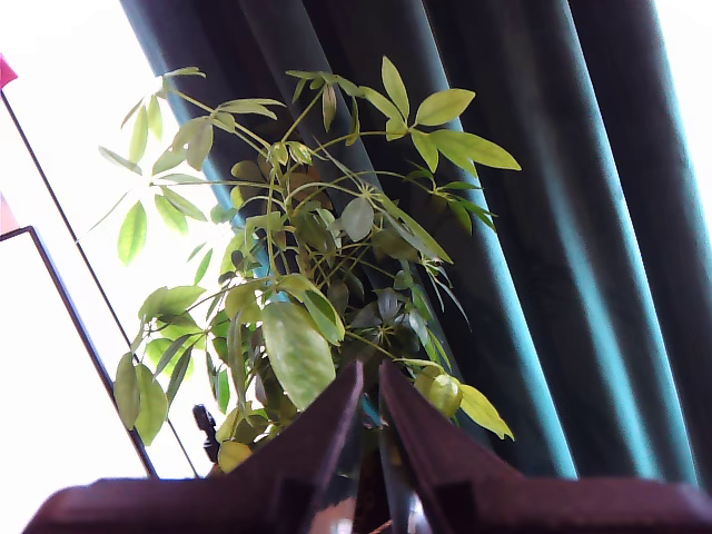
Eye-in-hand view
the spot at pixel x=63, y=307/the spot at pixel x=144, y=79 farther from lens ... spot at pixel x=144, y=79
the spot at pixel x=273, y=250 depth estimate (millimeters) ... 583
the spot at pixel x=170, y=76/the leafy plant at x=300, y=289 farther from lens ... spot at pixel x=170, y=76
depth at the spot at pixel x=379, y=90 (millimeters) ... 605
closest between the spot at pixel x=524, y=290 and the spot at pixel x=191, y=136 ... spot at pixel x=191, y=136
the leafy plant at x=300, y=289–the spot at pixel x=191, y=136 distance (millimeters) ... 219
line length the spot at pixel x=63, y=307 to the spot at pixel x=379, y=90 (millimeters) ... 407
